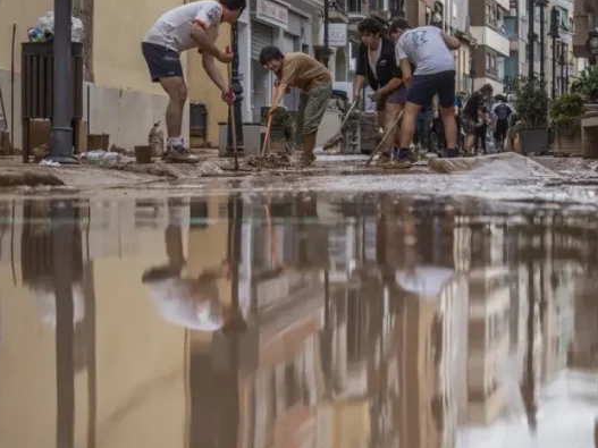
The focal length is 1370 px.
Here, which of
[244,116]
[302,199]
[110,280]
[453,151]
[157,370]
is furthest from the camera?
[244,116]

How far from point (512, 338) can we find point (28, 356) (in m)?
0.76

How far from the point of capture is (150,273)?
3263 mm

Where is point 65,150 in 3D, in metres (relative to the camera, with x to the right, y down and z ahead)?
(-1.85, -0.58, 10.93)

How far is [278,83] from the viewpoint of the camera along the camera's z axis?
15653 mm

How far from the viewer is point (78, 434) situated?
159cm

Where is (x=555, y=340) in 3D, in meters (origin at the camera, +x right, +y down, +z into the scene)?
(0.41, 0.19, 2.18)

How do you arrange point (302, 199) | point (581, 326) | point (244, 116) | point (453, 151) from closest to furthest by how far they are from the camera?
point (581, 326) → point (302, 199) → point (453, 151) → point (244, 116)

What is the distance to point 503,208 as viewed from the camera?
19.1ft

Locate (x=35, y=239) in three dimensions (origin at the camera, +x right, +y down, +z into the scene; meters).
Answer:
(-0.82, 0.05, 4.30)

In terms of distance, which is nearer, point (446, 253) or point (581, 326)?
point (581, 326)

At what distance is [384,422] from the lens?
1.61 m

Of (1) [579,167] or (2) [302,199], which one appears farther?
(1) [579,167]

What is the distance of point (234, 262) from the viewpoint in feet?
11.7

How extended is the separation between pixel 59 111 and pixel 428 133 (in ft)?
42.7

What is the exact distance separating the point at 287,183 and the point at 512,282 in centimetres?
619

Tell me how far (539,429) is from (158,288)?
151cm

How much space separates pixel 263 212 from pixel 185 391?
4.03m

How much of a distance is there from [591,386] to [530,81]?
105ft

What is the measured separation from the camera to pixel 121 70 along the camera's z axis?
23.9 m

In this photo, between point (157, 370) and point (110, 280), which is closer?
point (157, 370)

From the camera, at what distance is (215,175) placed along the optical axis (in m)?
11.7

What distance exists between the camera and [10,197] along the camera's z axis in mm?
7075
